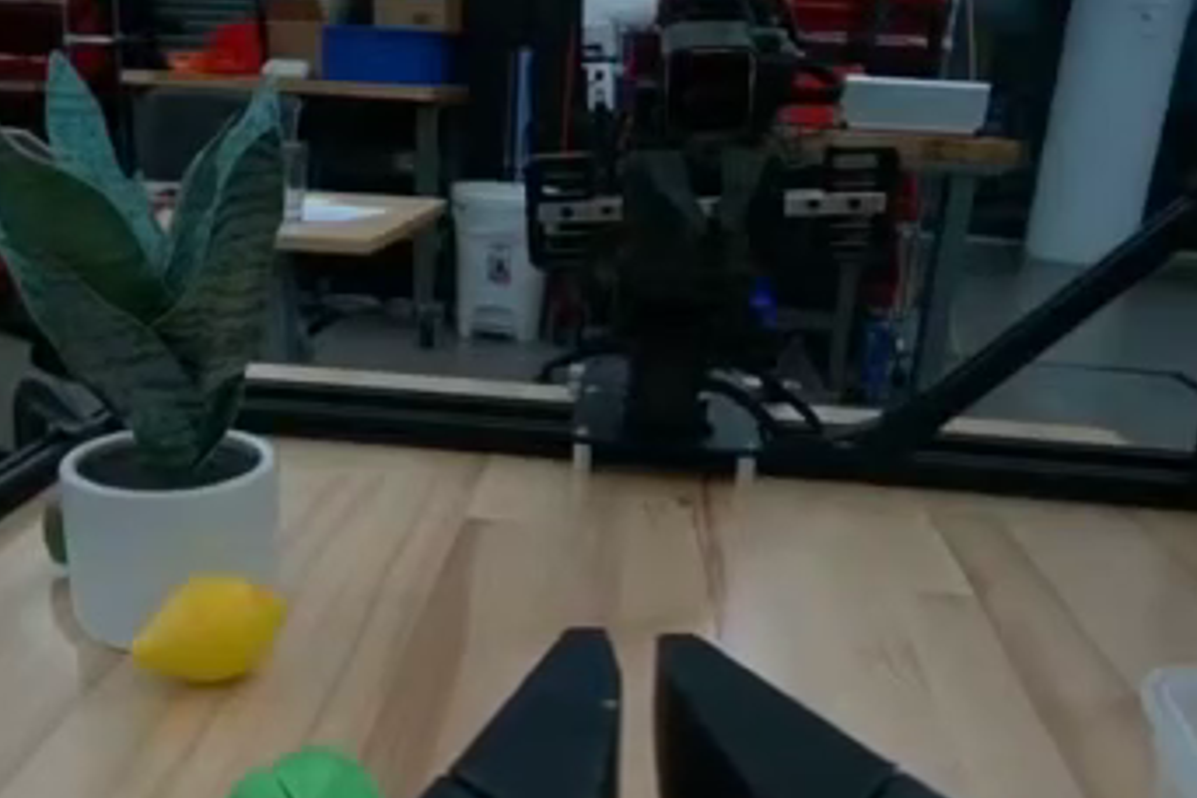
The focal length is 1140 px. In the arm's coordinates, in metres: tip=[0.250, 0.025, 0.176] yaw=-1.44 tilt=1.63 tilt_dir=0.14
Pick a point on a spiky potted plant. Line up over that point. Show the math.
Spiky potted plant: at (141, 292)
Going straight down, the gripper lands: below the picture
Error right in the picture ≈ -0.165 m
Error up in the picture ≈ 0.347 m
Picture right, in the arm's axes = (cos(yaw), sin(yaw)) = (cos(-1.44), sin(-1.44)) = (0.130, -0.991)
Picture up, in the arm's axes = (-sin(yaw), cos(yaw)) = (0.991, 0.130)
Move = error right × picture right + error up × picture up = -0.165 × (0.130, -0.991) + 0.347 × (0.991, 0.130) = (0.322, 0.209) m
Target = tip + move = (0.250, 0.025) + (0.322, 0.209) = (0.572, 0.234) m
Distance to move = √(0.322² + 0.209²) = 0.384 m
Lined up before moving (within 0.02 m)? 0.384 ≥ 0.02, so no
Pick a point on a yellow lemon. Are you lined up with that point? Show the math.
Yellow lemon: at (211, 631)
Going straight down, the gripper lands: below the picture
Error right in the picture ≈ -0.131 m
Error up in the picture ≈ 0.318 m
Picture right, in the arm's axes = (cos(yaw), sin(yaw)) = (cos(-1.44), sin(-1.44)) = (0.130, -0.991)
Picture up, in the arm's axes = (-sin(yaw), cos(yaw)) = (0.991, 0.130)
Move = error right × picture right + error up × picture up = -0.131 × (0.130, -0.991) + 0.318 × (0.991, 0.130) = (0.298, 0.171) m
Target = tip + move = (0.250, 0.025) + (0.298, 0.171) = (0.548, 0.196) m
Distance to move = √(0.298² + 0.171²) = 0.344 m
Lined up (within 0.02 m)? 0.344 ≥ 0.02, so no
